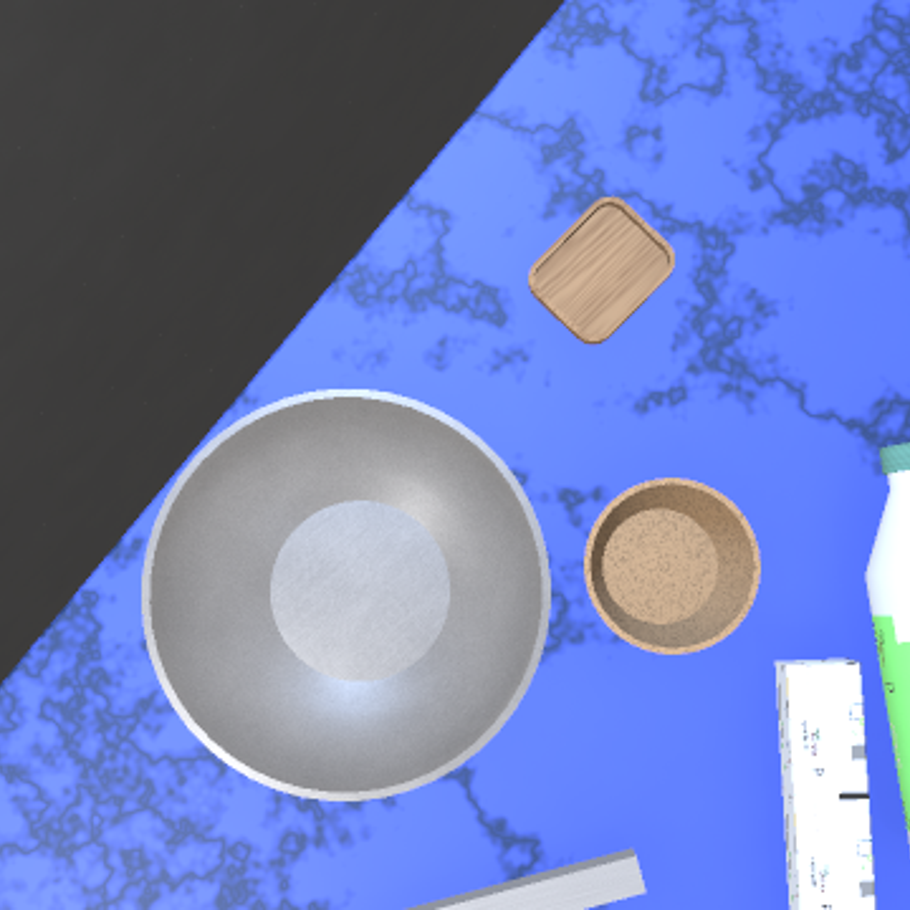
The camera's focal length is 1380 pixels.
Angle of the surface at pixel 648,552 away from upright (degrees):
90 degrees
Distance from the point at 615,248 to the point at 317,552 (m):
0.222 metres
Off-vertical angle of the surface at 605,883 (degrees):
90 degrees
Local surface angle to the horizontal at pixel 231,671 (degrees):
45 degrees
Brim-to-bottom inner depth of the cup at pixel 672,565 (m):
0.055 metres
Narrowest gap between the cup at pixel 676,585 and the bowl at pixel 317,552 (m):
0.017 metres
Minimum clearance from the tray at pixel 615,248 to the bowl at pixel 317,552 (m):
0.087 metres
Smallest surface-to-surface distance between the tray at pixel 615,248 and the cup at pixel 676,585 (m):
0.084 metres
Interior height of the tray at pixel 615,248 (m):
0.008 metres
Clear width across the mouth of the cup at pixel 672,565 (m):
0.077 metres
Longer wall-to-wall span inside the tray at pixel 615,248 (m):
0.061 metres
